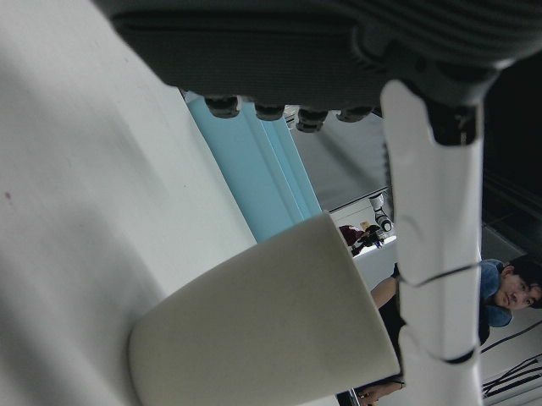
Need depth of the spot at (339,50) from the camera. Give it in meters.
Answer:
About 0.076 meters from the camera.
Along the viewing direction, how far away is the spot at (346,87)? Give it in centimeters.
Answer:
Maybe 8.5 centimeters.
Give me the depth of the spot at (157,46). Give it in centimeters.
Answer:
Around 7.8 centimeters.
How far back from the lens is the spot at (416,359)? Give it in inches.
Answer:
Its depth is about 4.5 inches.
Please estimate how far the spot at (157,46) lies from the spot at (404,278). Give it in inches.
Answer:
Best guess: 3.2 inches.
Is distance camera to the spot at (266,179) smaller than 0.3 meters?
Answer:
No.
